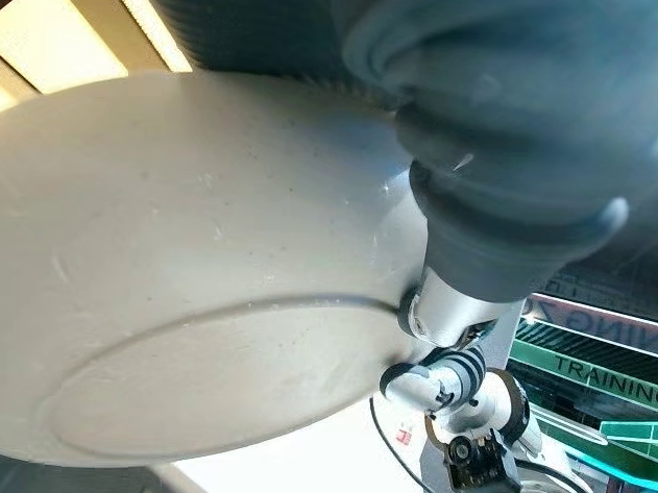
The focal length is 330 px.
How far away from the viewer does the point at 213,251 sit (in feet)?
0.303

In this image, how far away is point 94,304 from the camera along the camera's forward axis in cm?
8.9

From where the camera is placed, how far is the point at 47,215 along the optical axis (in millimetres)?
79

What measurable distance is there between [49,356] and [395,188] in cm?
10.9

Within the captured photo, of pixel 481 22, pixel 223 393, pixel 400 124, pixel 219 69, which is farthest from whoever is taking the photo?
pixel 223 393

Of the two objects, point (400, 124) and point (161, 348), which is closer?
point (400, 124)

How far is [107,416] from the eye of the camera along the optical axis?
120 millimetres

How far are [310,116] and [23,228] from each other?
74mm

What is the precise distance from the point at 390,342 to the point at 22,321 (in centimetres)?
12.8

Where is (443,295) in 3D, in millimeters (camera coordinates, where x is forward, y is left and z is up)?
(95, -34, -15)

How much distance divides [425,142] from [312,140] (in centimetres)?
3.7

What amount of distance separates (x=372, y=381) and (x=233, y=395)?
0.074 m

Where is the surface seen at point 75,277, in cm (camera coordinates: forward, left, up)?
(8.5, 6.5, -0.8)

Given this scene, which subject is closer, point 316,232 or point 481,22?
point 481,22

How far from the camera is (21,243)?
7.9 cm

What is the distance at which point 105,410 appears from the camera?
117 millimetres

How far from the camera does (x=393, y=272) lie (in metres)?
0.113

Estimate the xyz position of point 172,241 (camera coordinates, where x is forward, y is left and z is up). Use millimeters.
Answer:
(88, 42, 1)

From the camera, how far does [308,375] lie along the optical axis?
135mm

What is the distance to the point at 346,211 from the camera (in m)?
0.097

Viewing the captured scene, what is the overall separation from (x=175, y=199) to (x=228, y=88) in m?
0.031

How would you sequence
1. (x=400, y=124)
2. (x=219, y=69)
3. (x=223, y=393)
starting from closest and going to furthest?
1. (x=400, y=124)
2. (x=219, y=69)
3. (x=223, y=393)

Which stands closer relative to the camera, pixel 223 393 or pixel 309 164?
pixel 309 164
